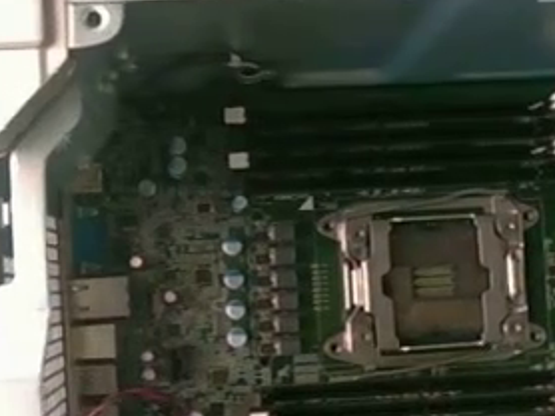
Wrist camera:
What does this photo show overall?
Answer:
It shows a computer circuit board seen from above, with a metal-framed processor socket on the right. Long dark slots run above and below the socket, and small round components and metal ports sit to its left. A pale frame or casing edge runs along the left side of the photo.
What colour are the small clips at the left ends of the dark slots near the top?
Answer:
They are white.
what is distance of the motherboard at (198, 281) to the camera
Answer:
35.6 centimetres.
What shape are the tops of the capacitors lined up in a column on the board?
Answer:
They are round.
